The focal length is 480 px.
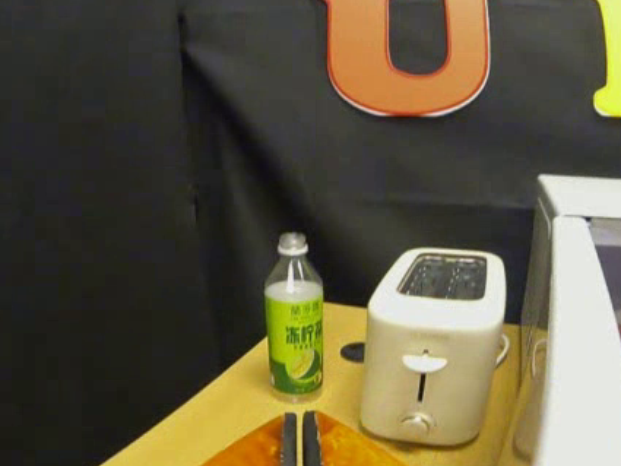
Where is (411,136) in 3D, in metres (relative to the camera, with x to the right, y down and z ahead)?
(0.153, -0.165, 0.682)

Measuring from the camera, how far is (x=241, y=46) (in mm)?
702

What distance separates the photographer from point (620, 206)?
13.95 inches

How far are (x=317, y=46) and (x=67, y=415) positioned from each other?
2.642 ft

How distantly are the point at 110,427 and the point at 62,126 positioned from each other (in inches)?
22.50

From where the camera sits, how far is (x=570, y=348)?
6.08 inches

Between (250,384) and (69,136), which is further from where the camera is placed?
(69,136)

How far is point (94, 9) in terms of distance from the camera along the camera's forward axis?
583mm

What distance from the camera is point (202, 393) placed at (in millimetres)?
466

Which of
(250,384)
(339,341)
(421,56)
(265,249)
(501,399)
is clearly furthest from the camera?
(265,249)

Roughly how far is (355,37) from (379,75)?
81 mm

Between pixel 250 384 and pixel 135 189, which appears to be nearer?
pixel 250 384

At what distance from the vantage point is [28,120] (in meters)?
0.557

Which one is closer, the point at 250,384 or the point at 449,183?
the point at 250,384

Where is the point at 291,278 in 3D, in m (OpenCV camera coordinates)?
(-0.018, 0.048, 0.430)

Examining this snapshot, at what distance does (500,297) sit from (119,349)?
1.952 feet

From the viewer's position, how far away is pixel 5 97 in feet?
1.732

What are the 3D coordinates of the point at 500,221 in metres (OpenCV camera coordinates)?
(0.283, -0.018, 0.656)

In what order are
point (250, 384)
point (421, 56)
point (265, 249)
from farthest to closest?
point (265, 249) > point (421, 56) > point (250, 384)

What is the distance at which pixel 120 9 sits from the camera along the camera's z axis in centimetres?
61.1

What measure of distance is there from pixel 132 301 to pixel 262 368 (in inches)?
11.68

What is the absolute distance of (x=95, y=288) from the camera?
0.662m

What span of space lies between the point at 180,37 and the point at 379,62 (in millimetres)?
341
